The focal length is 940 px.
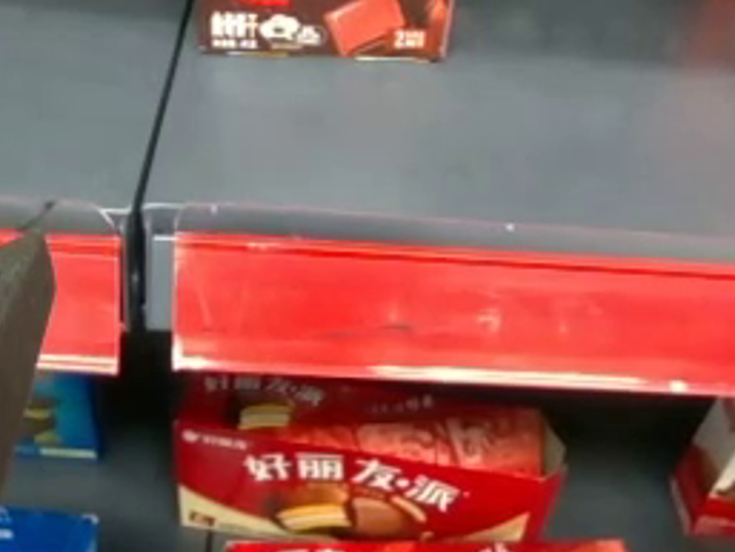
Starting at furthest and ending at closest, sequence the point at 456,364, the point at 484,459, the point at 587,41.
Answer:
the point at 484,459
the point at 587,41
the point at 456,364

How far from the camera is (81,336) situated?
250 mm

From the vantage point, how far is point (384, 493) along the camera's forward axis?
1.843 ft

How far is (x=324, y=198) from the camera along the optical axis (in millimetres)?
253

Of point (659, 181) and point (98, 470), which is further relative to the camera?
point (98, 470)

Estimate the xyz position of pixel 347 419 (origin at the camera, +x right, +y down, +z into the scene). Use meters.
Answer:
(-0.013, 0.086, 0.559)

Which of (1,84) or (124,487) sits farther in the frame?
(124,487)

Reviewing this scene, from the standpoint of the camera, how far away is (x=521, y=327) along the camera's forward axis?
257mm

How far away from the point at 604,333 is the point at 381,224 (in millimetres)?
69

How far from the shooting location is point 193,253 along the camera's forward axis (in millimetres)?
242

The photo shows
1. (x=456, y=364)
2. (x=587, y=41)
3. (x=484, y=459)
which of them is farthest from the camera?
(x=484, y=459)

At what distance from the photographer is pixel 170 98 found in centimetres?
28.6

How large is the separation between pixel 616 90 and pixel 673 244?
81 mm

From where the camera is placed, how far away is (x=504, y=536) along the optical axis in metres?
0.57

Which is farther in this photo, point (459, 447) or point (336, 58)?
point (459, 447)

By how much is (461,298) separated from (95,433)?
1.487ft

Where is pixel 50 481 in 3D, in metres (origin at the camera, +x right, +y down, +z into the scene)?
(-0.218, 0.141, 0.630)

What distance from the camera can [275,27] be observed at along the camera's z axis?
0.993 feet

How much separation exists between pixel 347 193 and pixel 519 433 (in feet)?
1.11

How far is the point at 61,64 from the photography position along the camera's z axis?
297mm

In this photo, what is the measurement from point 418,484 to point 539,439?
7.7cm

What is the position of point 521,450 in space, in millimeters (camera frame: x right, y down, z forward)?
(90, 103, 550)

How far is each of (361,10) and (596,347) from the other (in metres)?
0.13
